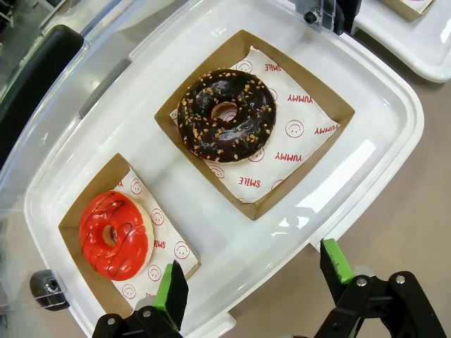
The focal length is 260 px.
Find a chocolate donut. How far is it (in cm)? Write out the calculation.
Position in the image: (218, 140)
Endpoints: (177, 112), (275, 119)
Span in pixels = √((275 − 177)² + (119 − 112)²) = 98 px
True span ≈ 8.8 cm
Distance = focal length × true span ÷ span in pixels = 260 × 8.8 ÷ 98 = 23.3 cm
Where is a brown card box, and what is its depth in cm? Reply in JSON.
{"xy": [235, 48], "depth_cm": 23.8}
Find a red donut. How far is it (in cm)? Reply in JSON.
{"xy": [115, 230], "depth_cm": 24.0}
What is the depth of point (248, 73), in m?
0.225
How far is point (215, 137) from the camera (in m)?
0.213
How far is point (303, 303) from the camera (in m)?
0.219
